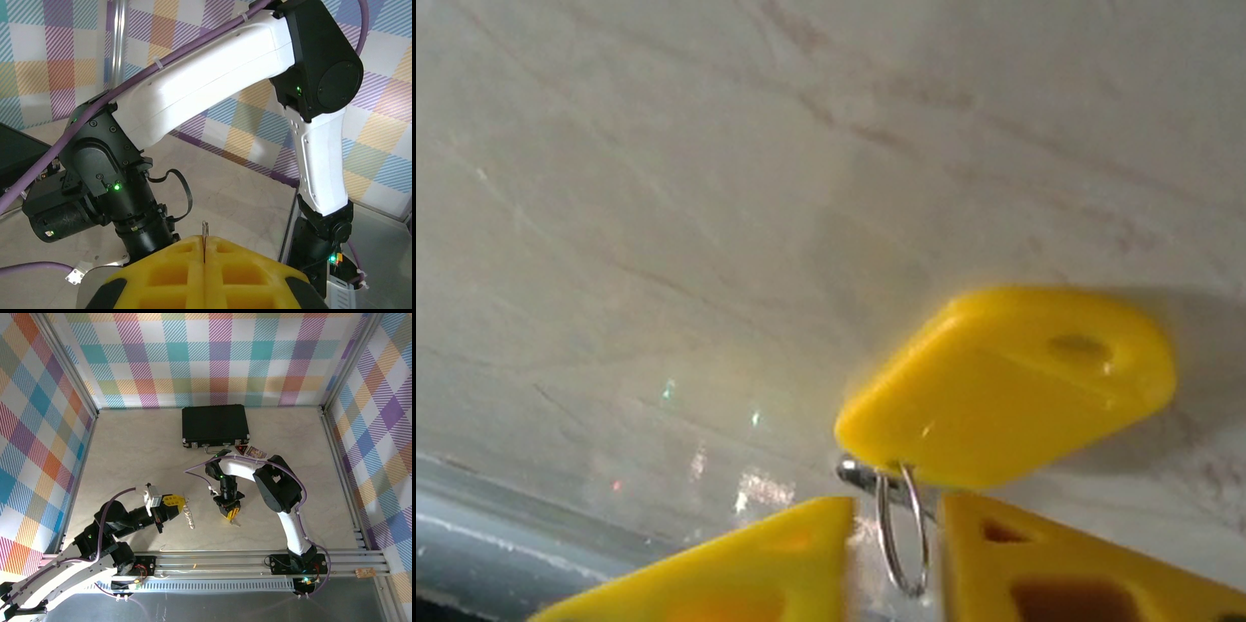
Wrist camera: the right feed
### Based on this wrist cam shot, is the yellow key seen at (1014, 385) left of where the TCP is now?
No

